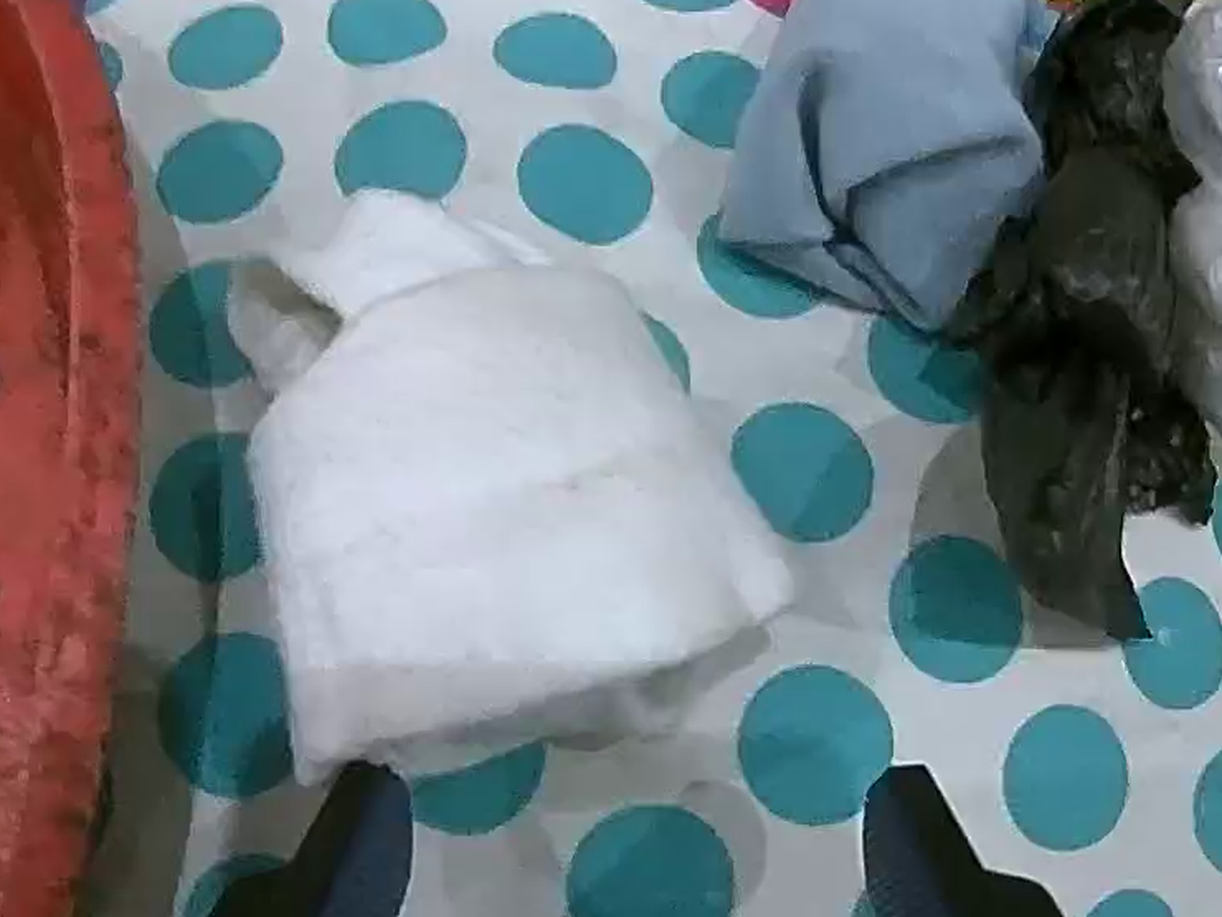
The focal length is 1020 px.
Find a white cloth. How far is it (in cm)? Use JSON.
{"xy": [507, 536], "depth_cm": 11.3}
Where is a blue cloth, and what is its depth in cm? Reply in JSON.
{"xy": [884, 147], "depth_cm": 14.9}
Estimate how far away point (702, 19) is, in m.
0.195
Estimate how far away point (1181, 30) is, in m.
0.147
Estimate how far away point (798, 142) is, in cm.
15.7
